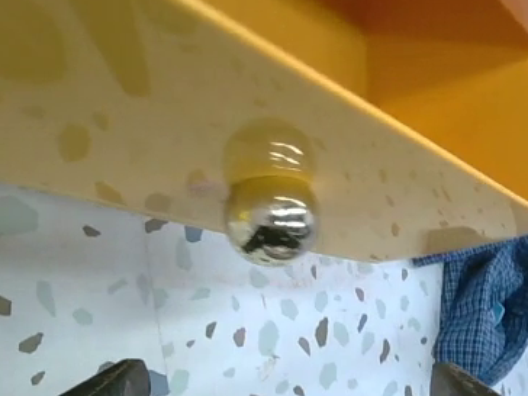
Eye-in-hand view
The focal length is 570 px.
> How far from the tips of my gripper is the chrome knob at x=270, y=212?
That's about 1.8 inches.
